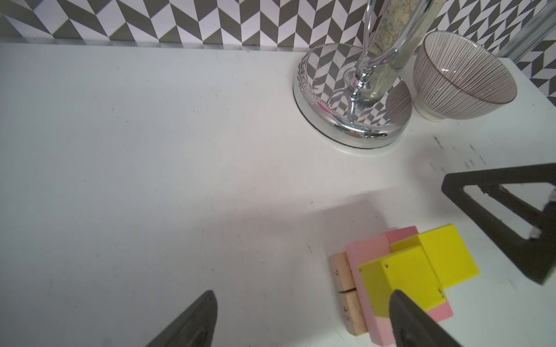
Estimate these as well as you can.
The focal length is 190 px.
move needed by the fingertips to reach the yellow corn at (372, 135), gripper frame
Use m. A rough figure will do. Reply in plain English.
No yellow corn in view, so I can't say.
